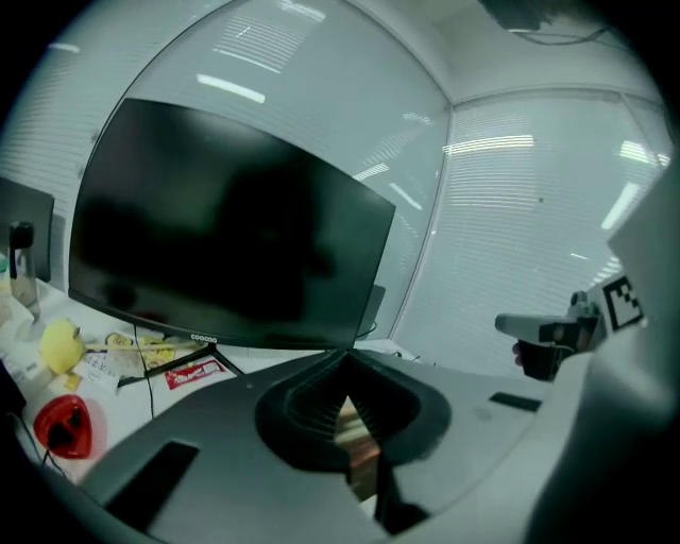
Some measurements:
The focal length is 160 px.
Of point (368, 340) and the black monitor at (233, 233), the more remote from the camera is point (368, 340).
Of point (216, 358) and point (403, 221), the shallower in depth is point (216, 358).
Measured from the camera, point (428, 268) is 0.734 m away.
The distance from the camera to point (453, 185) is 0.683 m.
